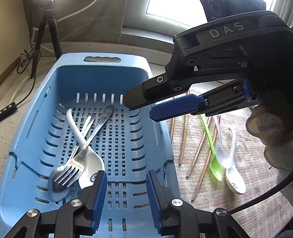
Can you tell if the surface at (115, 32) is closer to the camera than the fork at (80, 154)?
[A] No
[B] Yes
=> A
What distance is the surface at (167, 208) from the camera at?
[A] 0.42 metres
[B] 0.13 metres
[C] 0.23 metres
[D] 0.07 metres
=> D
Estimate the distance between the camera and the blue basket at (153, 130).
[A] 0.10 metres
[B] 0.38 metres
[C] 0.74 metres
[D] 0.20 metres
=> D
